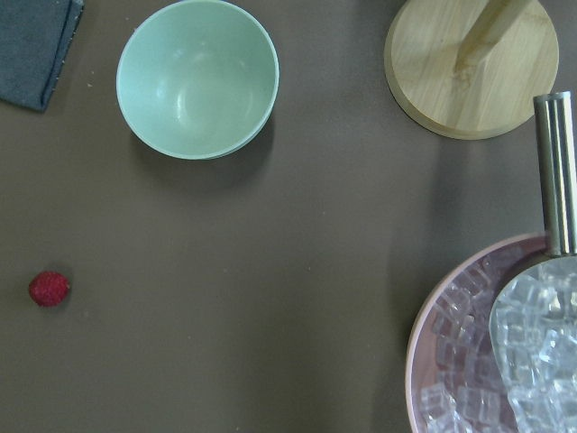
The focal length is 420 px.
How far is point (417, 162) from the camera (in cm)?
37.3
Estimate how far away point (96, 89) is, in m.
0.41
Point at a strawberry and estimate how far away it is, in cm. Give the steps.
Pixel: (49, 288)
Endpoints: (36, 276), (61, 300)
Apparent size = √((61 - 36)² + (300 - 276)²) = 35 px
Real size ≈ 3.0 cm
Depth = focal length · real size / apparent size = 420 · 3.0 / 35 = 36.0 cm
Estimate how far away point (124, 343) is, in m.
0.38
